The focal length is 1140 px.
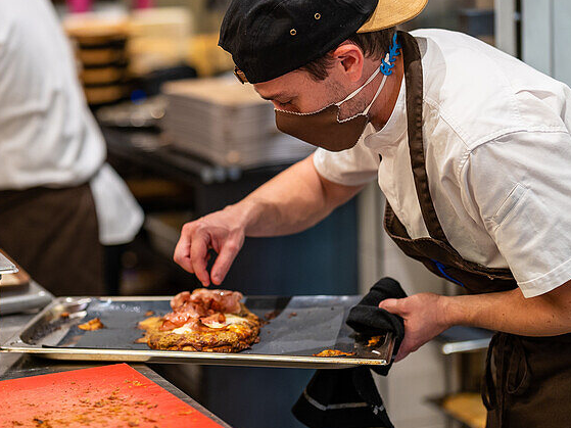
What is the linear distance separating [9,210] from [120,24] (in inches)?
87.8

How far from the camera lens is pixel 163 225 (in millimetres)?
4290

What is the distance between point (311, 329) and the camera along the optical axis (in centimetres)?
206

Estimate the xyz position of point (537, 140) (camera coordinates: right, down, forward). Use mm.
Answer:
(387, -114, 1776)

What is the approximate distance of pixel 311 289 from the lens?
3.80 metres

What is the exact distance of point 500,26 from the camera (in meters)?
2.87

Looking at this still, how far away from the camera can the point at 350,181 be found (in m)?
2.34

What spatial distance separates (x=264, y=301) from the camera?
2.24 meters

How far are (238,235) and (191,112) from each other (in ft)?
5.84

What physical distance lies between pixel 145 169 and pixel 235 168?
79 cm

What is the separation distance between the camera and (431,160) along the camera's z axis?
1.90m

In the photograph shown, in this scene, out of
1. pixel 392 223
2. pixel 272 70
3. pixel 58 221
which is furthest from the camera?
pixel 58 221

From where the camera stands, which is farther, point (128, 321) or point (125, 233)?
point (125, 233)

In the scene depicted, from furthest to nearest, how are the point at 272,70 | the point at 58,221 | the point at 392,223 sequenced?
the point at 58,221 > the point at 392,223 > the point at 272,70

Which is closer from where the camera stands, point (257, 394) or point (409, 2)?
point (409, 2)

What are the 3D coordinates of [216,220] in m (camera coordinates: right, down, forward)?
(-0.14, 0.01, 2.26)

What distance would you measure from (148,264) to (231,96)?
3.35ft

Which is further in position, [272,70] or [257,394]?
[257,394]

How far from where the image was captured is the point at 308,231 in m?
3.68

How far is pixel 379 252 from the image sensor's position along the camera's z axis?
347cm

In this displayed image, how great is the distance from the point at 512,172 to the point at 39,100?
1995 millimetres

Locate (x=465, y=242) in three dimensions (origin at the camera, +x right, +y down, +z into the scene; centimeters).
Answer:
(31, 5, 200)

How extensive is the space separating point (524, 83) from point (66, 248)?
80.5 inches
